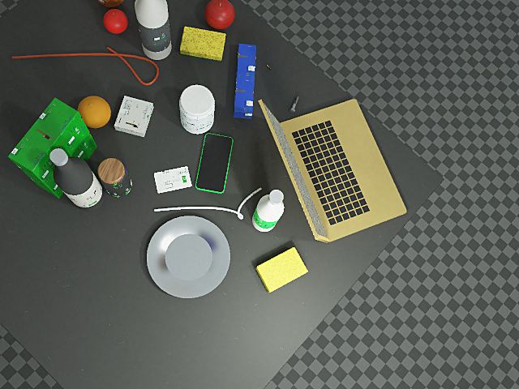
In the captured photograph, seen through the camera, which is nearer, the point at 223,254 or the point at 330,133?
the point at 223,254

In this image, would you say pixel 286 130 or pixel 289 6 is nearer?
pixel 286 130

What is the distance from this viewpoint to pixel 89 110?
4.261 ft

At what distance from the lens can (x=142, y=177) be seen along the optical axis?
1.34 meters

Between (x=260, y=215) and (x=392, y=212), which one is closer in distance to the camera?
(x=260, y=215)

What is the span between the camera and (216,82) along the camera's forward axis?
56.40 inches

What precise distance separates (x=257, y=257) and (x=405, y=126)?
1.30 m

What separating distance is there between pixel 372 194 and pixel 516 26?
1.70 meters

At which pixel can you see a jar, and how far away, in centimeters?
(197, 109), 127.6 centimeters

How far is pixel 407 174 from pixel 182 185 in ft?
1.93

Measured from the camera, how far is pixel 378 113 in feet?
7.73

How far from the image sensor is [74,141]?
1.21m

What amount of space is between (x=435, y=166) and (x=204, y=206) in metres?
1.33

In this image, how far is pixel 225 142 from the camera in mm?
1382

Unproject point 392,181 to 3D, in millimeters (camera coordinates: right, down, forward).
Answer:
(348, -35, 1398)

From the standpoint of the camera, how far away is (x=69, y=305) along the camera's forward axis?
4.087 feet

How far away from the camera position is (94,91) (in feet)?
4.56

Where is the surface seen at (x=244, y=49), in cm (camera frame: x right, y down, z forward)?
(-4.0, -38.6, 142.1)
